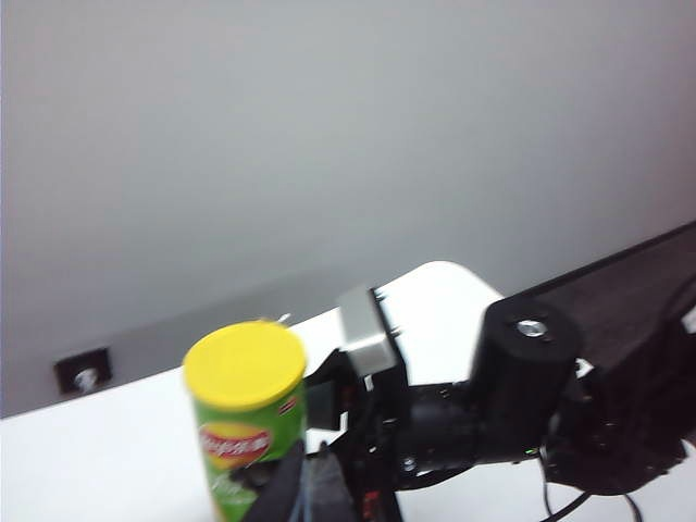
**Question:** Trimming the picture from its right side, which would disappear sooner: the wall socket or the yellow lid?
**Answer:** the yellow lid

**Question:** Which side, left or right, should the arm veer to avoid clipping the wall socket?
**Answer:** right

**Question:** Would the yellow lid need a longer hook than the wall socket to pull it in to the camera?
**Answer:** no

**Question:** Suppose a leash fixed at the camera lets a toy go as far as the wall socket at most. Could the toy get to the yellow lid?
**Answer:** yes

